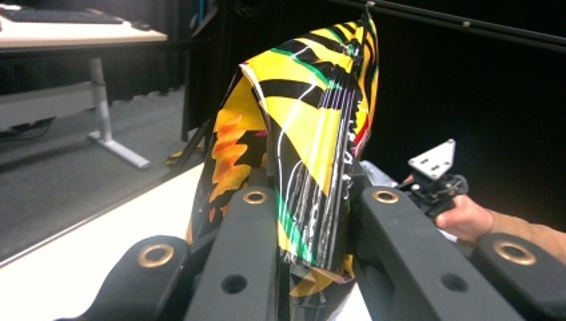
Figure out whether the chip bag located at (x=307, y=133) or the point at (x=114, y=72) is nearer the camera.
chip bag located at (x=307, y=133)

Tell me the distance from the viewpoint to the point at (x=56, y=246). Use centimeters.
42.4

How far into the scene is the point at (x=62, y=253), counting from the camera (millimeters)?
414

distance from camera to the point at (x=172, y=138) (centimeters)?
202.7

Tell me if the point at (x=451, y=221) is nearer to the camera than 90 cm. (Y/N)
Y

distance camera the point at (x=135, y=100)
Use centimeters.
243.2

